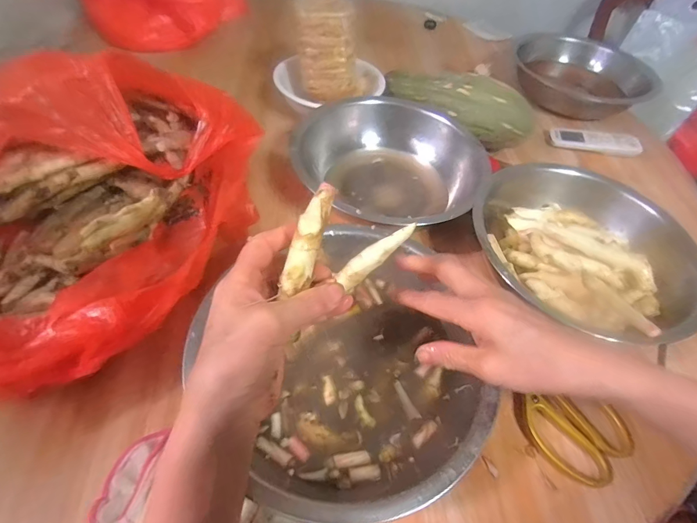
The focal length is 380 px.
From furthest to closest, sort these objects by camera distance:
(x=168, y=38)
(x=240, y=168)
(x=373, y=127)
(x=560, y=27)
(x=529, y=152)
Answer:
(x=560, y=27) > (x=168, y=38) > (x=529, y=152) > (x=373, y=127) > (x=240, y=168)

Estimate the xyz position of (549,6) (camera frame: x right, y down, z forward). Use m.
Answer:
(0.531, -0.673, 0.973)

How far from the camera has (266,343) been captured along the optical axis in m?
0.239

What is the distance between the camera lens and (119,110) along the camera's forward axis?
1.306 feet

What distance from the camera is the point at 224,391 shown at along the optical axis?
0.755ft

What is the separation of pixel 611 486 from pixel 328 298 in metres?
0.338

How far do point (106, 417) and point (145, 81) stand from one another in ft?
1.125

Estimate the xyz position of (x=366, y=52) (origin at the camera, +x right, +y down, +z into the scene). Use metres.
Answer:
(0.043, -0.478, 0.863)

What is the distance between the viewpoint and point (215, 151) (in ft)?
1.484

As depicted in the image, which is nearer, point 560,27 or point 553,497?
point 553,497

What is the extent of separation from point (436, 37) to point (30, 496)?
43.52 inches

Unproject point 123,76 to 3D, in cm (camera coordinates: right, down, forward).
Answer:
(-23.0, -19.0, 39.8)

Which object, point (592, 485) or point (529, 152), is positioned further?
point (529, 152)

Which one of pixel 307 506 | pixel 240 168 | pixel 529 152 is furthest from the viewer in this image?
pixel 529 152

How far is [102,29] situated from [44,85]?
536mm

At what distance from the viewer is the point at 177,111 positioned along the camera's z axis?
512 mm

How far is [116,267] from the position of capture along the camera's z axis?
374 millimetres

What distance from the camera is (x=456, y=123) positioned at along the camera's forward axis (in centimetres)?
59.1

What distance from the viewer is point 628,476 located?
0.369 metres

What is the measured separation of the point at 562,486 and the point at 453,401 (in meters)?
0.126

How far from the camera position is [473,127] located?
2.021 ft

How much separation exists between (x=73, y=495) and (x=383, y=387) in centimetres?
28.5

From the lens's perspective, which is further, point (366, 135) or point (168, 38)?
point (168, 38)
